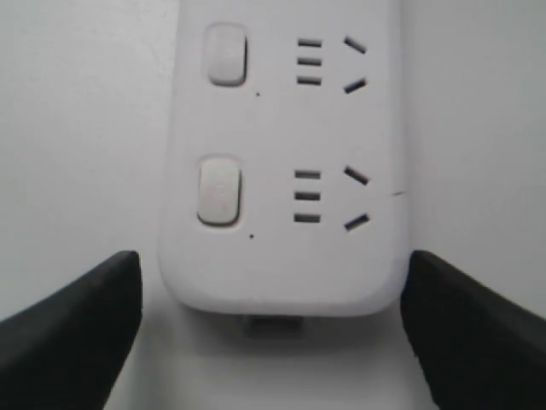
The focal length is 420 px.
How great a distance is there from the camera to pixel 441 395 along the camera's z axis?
10.0 centimetres

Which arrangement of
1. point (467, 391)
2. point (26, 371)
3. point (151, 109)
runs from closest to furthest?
1. point (26, 371)
2. point (467, 391)
3. point (151, 109)

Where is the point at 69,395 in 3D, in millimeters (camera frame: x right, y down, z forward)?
(-38, 40, 80)

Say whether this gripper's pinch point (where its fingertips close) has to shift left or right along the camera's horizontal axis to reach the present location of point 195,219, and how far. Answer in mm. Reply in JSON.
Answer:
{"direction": "left", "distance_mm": 22}

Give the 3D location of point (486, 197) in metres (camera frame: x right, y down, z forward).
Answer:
(0.078, 0.004, 0.154)

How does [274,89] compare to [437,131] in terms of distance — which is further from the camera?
[437,131]

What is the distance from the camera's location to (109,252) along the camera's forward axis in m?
0.136

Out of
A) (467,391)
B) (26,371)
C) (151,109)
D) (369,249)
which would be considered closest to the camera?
(26,371)

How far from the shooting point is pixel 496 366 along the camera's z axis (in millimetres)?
77

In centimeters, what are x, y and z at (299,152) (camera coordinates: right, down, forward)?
(0.8, -1.0, 12.2)

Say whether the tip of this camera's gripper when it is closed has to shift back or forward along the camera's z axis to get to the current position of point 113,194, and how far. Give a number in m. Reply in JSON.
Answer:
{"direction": "forward", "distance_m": 0.021}

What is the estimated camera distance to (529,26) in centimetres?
17.4

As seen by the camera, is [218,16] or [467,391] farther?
[218,16]

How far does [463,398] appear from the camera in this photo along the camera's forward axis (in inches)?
3.53

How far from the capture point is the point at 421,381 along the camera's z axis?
136 millimetres

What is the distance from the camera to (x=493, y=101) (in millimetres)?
164

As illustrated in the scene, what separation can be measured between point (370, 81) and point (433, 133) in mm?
43

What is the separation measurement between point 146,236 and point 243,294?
4.6 centimetres

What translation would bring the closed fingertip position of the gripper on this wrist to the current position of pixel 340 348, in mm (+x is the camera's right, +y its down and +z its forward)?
(21, 20, 16)

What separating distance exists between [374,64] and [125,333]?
0.345 feet

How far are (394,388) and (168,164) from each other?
9.9 cm

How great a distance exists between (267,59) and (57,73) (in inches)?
3.03

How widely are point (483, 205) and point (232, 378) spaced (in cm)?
10.5

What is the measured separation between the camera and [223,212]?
116 mm

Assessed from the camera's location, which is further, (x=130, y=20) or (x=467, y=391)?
(x=130, y=20)

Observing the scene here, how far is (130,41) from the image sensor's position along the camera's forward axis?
0.507 ft

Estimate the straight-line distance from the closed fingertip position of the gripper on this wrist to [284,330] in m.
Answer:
0.021
